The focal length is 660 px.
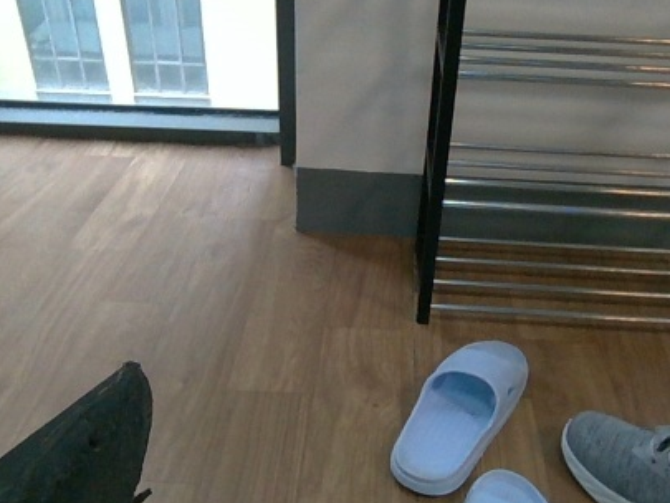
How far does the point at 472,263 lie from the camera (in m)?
0.99

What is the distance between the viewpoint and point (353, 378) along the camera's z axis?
80.5 centimetres

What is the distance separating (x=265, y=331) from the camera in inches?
34.71

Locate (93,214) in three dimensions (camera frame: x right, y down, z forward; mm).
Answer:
(-427, -66, 1179)

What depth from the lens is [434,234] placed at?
32.40 inches

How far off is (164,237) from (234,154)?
1.109 feet

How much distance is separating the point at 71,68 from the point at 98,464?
1745mm

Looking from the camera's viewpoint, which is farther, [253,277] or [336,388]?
[253,277]

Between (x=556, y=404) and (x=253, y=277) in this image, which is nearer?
(x=556, y=404)

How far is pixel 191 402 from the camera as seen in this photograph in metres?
0.78

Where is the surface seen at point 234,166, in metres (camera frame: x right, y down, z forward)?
(-0.202, -0.171, 1.335)

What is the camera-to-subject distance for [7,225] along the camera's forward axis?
1.15m

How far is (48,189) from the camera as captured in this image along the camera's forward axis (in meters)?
1.27

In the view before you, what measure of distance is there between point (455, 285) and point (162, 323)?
40.7 centimetres

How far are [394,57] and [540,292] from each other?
0.38m

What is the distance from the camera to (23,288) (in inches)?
38.65

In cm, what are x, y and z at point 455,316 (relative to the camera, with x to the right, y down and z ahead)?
(16.4, 8.9, 89.4)

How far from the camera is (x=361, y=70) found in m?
0.87

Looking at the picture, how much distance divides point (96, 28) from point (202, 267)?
2.890 ft

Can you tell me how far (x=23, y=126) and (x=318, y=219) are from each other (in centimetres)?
84.0

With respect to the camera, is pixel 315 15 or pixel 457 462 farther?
pixel 315 15
